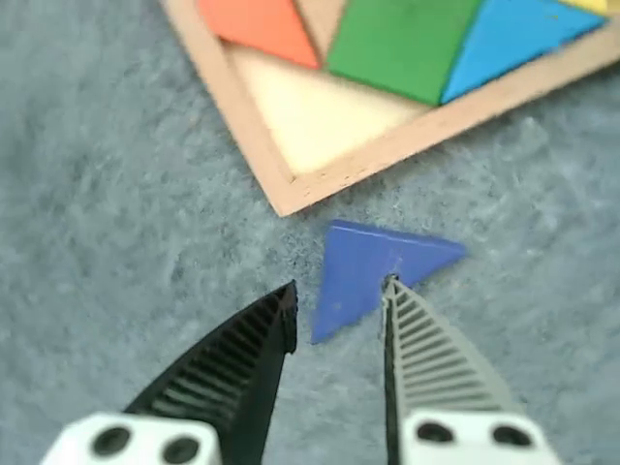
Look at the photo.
The straight-line distance between the dark blue triangle at x=374, y=267 and the surface at x=420, y=390 is 7 cm.
Between the surface at x=265, y=392 and the surface at x=320, y=375, the one closer to the camera is the surface at x=265, y=392.
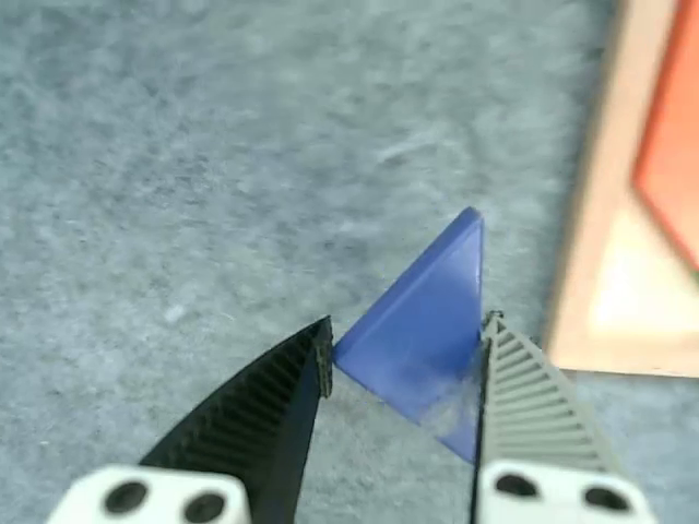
The straight-line distance between the surface at x=238, y=19 and the dark blue triangle at x=428, y=311 is 9 cm.
Between the surface at x=508, y=282 and the dark blue triangle at x=428, y=311, the one closer to the camera is the dark blue triangle at x=428, y=311.
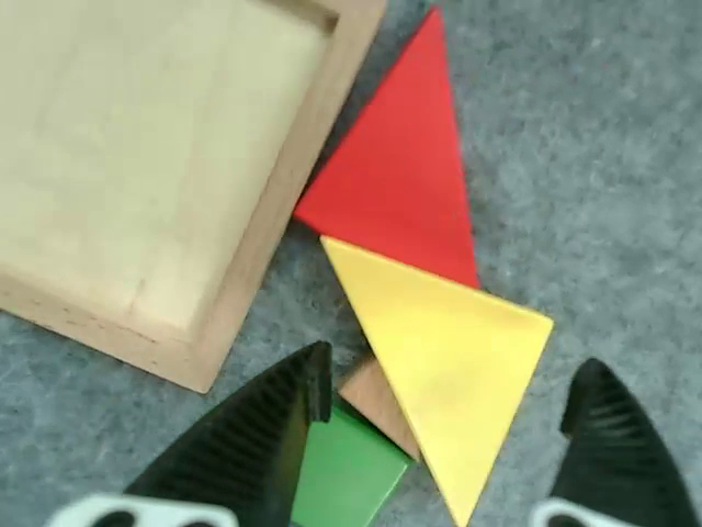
The straight-line distance between the yellow triangle at x=450, y=363 and the red triangle at x=400, y=187 is 5 cm.
